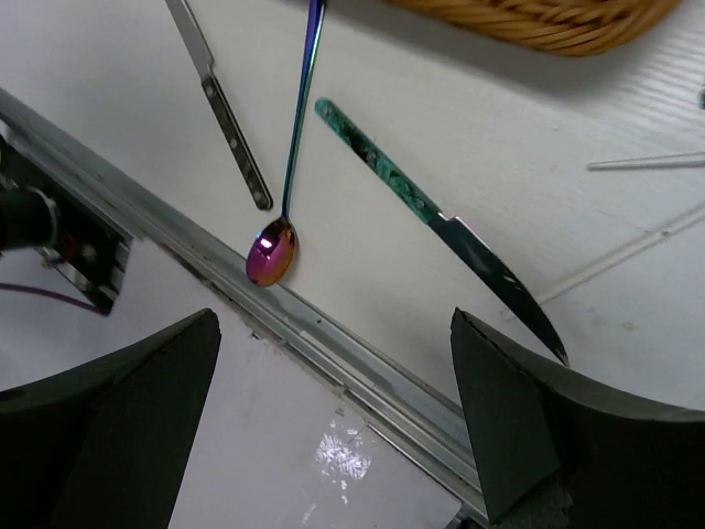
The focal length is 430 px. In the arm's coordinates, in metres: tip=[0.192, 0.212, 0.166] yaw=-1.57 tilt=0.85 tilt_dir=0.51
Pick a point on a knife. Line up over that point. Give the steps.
Knife: pixel (454, 231)
Where the gripper would land: (457, 262)
Error right in the image ≈ -0.002 m
Error up in the image ≈ 0.019 m
Image right, in the arm's axes = (cos(yaw), sin(yaw)) = (cos(-1.57), sin(-1.57)) = (0.001, -1.000)
Image up, in the arm's axes = (-sin(yaw), cos(yaw)) = (1.000, 0.001)
Move = error right × image right + error up × image up = -0.002 × (0.001, -1.000) + 0.019 × (1.000, 0.001) = (0.019, 0.002) m
Goal = tip + move = (0.192, 0.212) + (0.019, 0.002) = (0.211, 0.214) m
Distance to move = √(0.019² + 0.002²) = 0.019 m
Lined up to begin with (within 0.02 m)? 0.019 < 0.02, so yes
